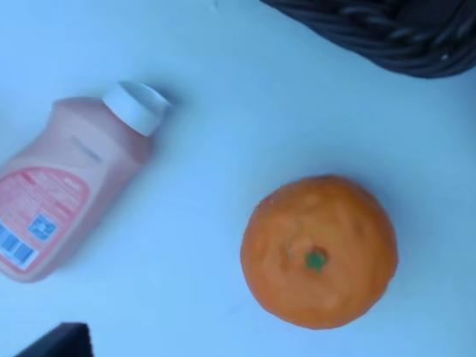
fingers to the round orange fruit near (318, 251) how far
Tell me briefly.
10.1 cm from the fingertips.
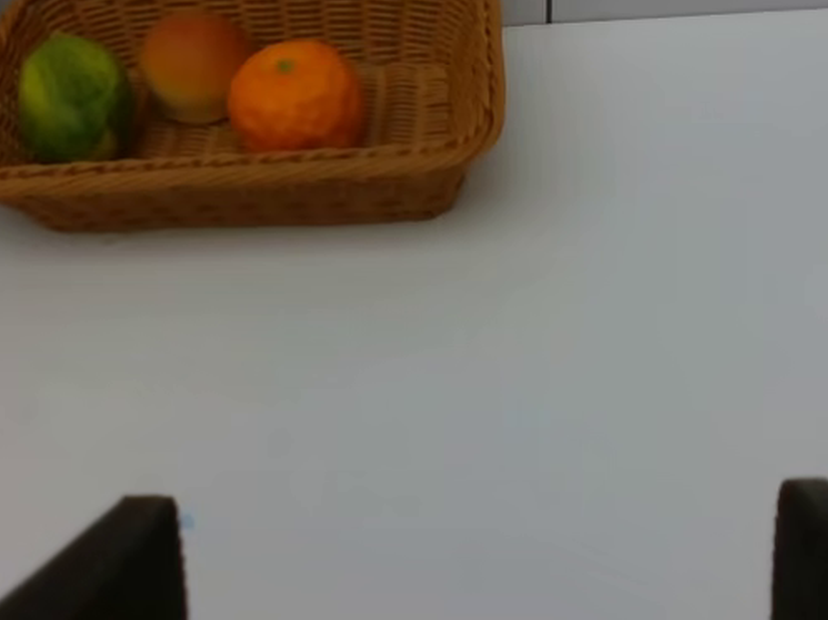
fingers to the tan basket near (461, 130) how far
Tell me briefly.
43.6 cm from the fingertips.
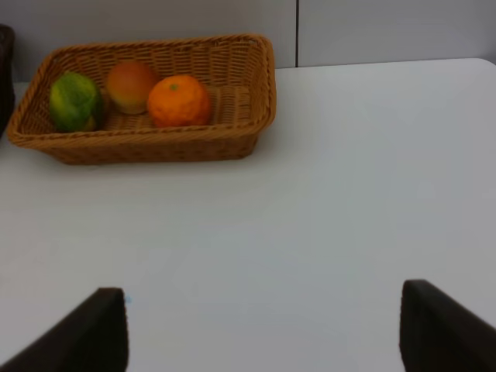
fingers to the tan basket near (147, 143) how far
Tell me briefly.
40.3 cm from the fingertips.
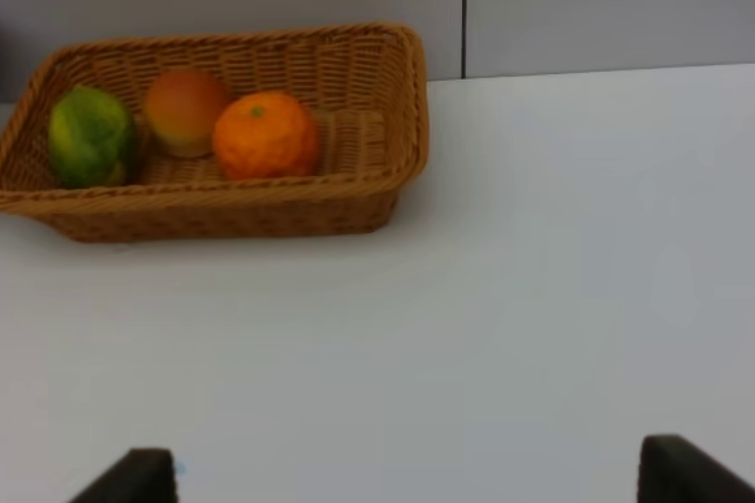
fingers to the tan basket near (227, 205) how far
Tell me briefly.
40.1 cm from the fingertips.
